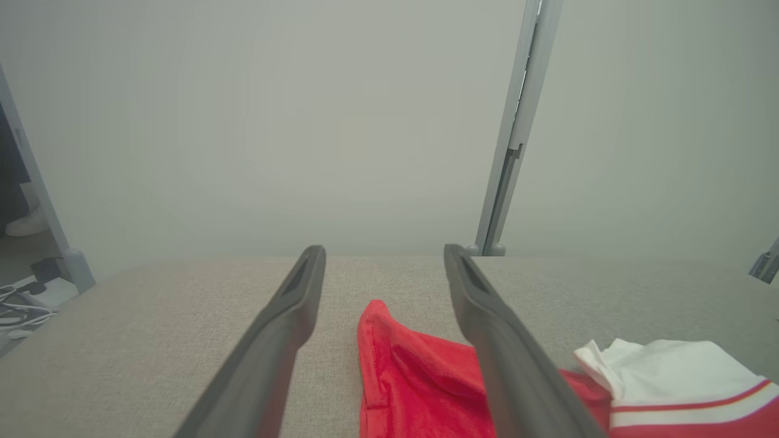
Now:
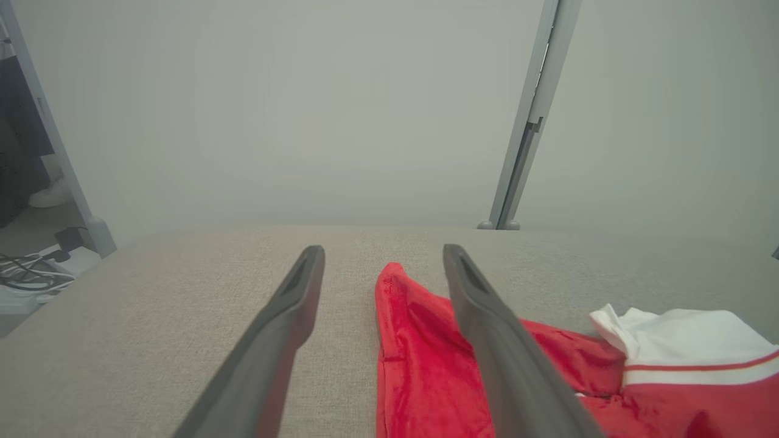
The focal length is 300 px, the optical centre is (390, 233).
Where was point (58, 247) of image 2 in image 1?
[34, 278]
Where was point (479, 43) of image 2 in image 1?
[459, 75]
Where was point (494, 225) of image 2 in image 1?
[480, 250]
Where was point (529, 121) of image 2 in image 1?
[510, 148]
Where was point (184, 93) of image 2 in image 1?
[167, 124]
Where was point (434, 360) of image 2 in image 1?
[419, 405]
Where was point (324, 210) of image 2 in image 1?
[309, 237]
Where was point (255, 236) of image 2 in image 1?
[237, 271]
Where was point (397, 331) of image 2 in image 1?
[380, 375]
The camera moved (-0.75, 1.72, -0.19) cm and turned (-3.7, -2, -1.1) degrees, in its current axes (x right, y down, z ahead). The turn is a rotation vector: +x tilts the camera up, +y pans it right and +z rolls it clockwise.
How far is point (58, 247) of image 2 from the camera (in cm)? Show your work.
Same point in image 1: (34, 278)
Lens distortion: too large to triangulate
Depth by eye: about 89.9 cm
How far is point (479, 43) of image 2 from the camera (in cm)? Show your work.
Same point in image 1: (459, 75)
Lens distortion: small
With the camera's turn undone = (459, 75) rotated by (3.7, 2, 1.1) degrees = (476, 49)
Parallax in y = 49 - 43 = 6 px, too small to triangulate
Depth by eye: about 58.2 cm
